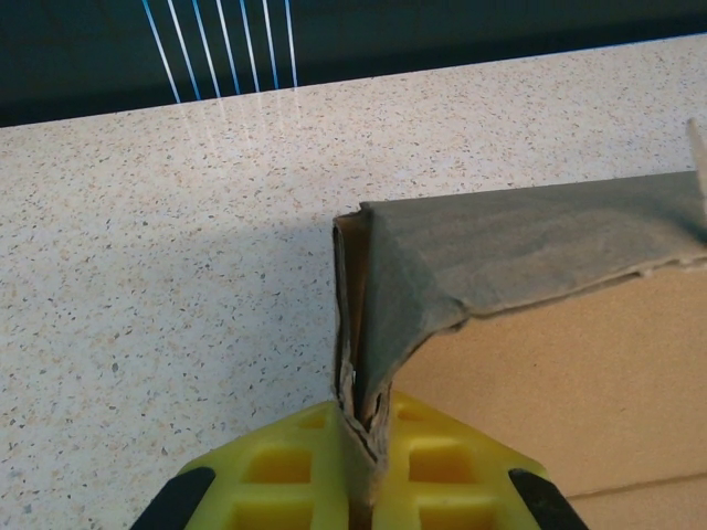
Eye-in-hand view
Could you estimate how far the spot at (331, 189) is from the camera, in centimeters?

roughly 31.6 cm

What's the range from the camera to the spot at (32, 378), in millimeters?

roughly 228 mm

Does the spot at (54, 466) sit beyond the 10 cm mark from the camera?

yes

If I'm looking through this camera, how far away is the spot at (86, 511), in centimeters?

roughly 19.1 cm

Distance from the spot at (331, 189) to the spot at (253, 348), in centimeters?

roughly 13.3 cm

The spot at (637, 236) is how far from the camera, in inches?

roughly 3.0 in

